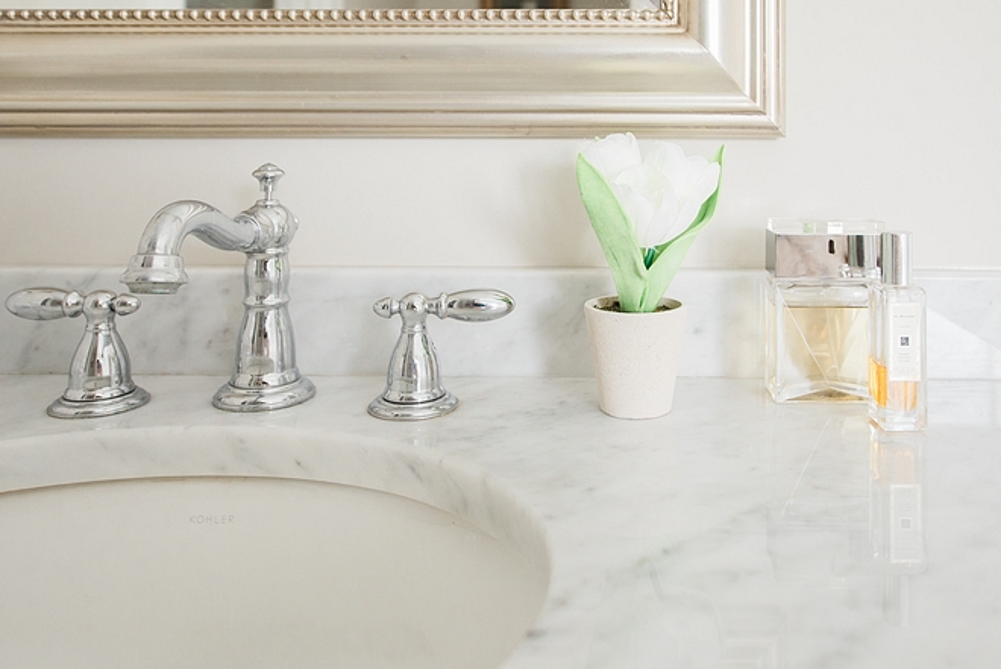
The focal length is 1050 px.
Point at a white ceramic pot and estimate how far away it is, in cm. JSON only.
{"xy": [634, 357], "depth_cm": 62.5}
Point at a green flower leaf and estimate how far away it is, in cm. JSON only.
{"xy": [677, 249], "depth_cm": 62.6}
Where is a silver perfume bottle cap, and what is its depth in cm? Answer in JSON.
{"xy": [822, 249], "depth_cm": 64.4}
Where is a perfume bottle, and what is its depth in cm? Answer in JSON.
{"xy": [897, 342], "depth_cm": 59.8}
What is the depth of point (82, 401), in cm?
64.8
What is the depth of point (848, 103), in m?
0.70
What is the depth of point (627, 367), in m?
0.63
